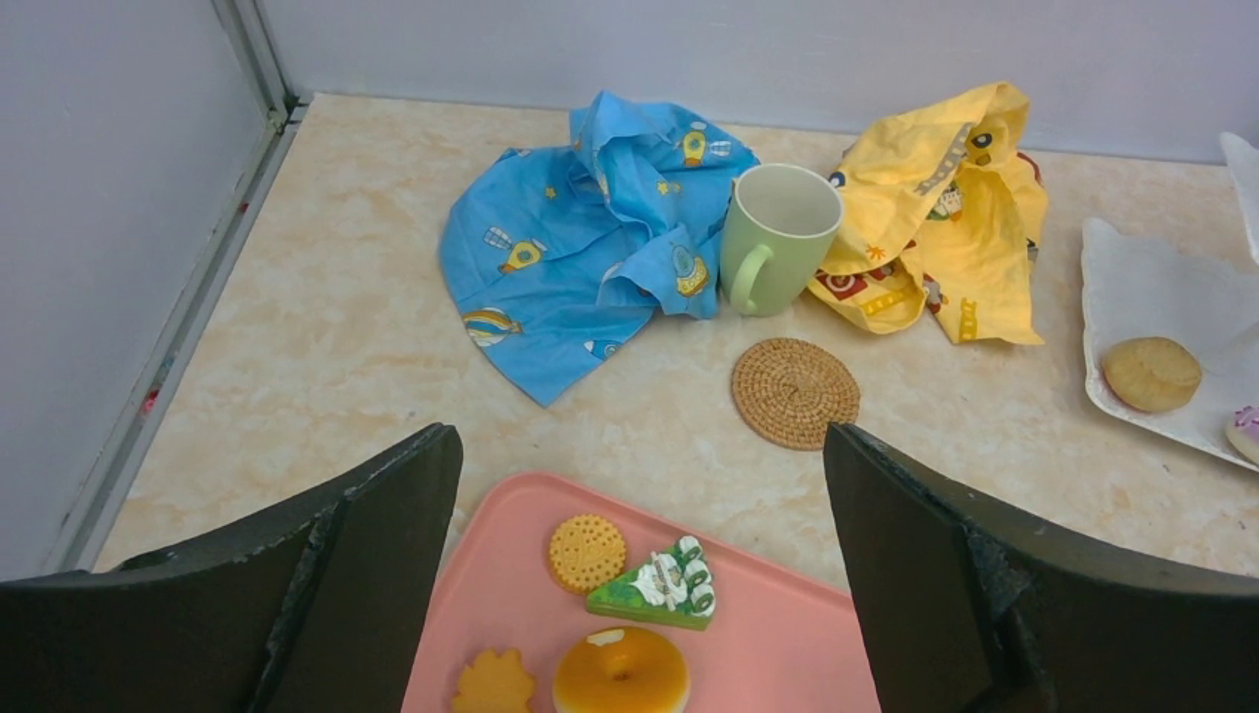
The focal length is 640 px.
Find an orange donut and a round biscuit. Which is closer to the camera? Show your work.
Orange donut: pixel (621, 672), depth ≈ 32.7 cm
Round biscuit: pixel (585, 553), depth ≈ 38.7 cm
Compare the depths: 32.7 < 38.7
Closer: orange donut
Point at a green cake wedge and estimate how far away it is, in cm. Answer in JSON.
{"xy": [656, 584], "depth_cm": 35.6}
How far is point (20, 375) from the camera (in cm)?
38.9
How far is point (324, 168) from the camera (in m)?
0.58
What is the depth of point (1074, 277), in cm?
60.4
